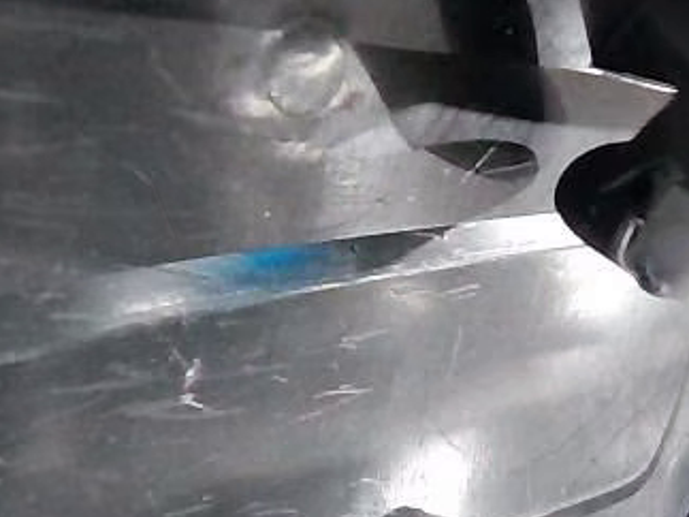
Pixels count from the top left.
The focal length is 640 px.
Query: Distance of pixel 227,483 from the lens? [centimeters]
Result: 10 centimeters.
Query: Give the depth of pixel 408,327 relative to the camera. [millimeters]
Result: 105 millimeters.
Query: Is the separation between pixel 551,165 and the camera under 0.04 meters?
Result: No.
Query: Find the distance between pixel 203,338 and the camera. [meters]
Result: 0.09 meters.
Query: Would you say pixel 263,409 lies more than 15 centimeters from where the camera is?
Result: No.
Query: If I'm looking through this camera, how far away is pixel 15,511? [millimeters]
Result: 90 millimeters.
